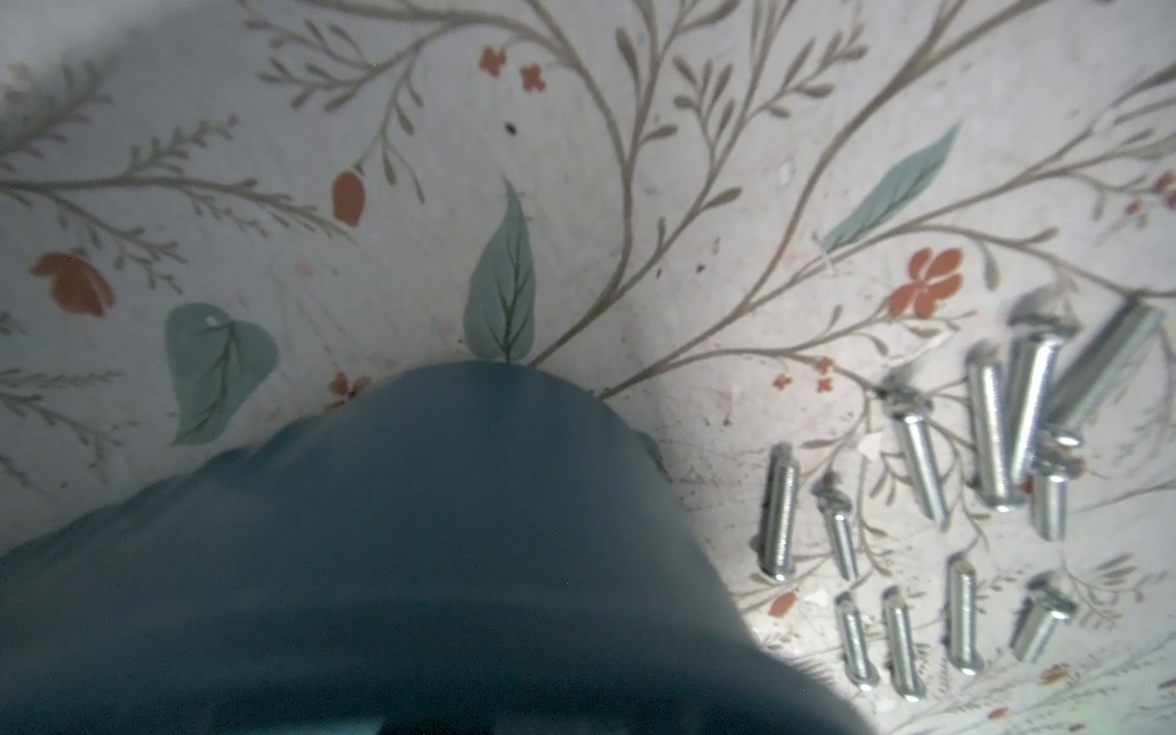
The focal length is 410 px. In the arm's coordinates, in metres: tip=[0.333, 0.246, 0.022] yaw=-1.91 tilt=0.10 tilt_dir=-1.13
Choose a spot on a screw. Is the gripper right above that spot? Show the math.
Screw: pixel (1051, 608)
Going straight down, the gripper lands at: (571, 540)
Error right in the picture ~ 0.154 m
Error up in the picture ~ -0.035 m
Picture right, in the arm's axes = (cos(yaw), sin(yaw)) = (cos(-1.91), sin(-1.91)) = (-0.333, -0.943)
Picture up, in the arm's axes = (-sin(yaw), cos(yaw)) = (0.943, -0.333)
Move = error right * picture right + error up * picture up = 0.154 * (-0.333, -0.943) + (-0.035) * (0.943, -0.333) = (-0.084, -0.134) m
Target = tip + move = (0.333, 0.246) + (-0.084, -0.134) = (0.249, 0.112) m
Length of the move = sqrt((-0.084)**2 + (-0.134)**2) = 0.158 m
Lined up (within 0.02 m)? 0.158 >= 0.02, so no
